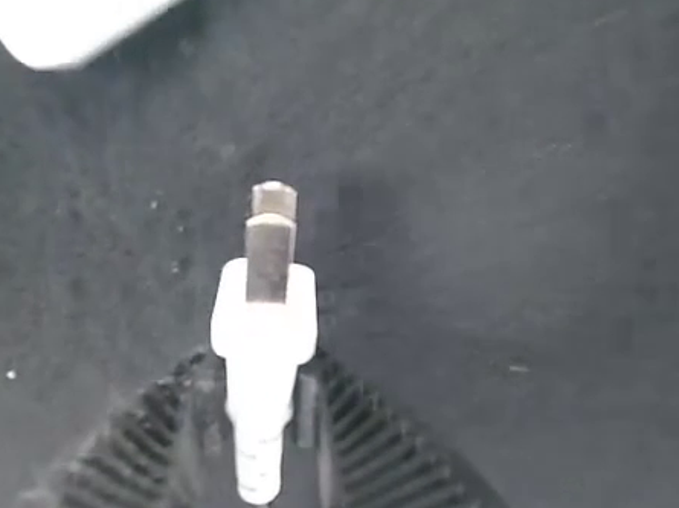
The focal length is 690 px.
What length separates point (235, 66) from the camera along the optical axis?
119 mm

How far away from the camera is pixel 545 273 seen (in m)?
0.138

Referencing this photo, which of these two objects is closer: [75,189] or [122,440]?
[122,440]

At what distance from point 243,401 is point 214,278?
1.06 inches

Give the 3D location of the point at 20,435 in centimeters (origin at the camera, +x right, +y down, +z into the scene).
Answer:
(-6.5, 3.7, 13.7)

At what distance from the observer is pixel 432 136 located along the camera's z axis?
0.127 m

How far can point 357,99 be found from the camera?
0.123 meters

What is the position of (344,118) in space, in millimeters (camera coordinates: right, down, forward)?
(1, -24, 124)

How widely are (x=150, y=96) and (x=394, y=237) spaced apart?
51mm

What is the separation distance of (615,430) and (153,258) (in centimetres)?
10.4

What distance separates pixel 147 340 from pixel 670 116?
0.107 meters

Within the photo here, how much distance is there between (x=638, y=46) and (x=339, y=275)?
67mm

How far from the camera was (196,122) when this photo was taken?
12.2 cm

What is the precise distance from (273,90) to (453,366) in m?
0.066

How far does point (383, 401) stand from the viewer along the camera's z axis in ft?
0.356

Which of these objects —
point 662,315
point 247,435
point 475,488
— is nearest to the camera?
point 475,488

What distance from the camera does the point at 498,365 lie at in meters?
0.144

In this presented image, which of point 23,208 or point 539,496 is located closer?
point 23,208

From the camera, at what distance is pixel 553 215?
0.441 ft

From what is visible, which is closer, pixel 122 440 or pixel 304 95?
pixel 122 440

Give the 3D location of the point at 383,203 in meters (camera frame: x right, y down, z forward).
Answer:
(0.008, -0.009, 0.130)

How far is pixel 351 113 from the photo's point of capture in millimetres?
124

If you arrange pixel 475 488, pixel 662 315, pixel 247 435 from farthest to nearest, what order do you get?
1. pixel 662 315
2. pixel 247 435
3. pixel 475 488
